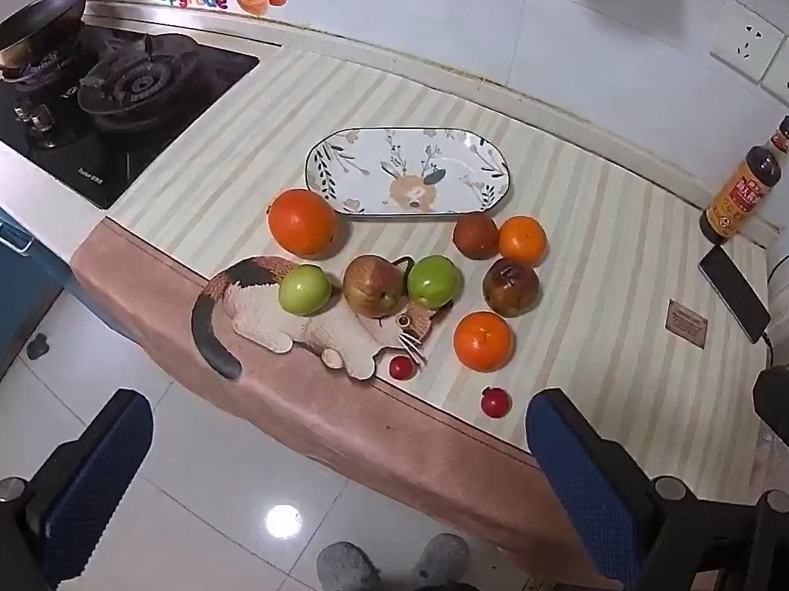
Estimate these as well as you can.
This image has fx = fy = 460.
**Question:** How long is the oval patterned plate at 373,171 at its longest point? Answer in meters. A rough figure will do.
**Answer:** It's about 0.28 meters long.

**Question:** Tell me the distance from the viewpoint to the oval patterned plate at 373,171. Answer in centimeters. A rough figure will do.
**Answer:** Roughly 63 centimeters from the viewpoint.

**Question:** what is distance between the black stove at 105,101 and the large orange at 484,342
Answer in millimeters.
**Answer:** 747 millimeters

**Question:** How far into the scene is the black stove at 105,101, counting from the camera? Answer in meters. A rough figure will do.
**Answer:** Maybe 0.73 meters.

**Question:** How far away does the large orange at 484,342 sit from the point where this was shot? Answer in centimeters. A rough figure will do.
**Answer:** The large orange at 484,342 sits about 45 centimeters away.

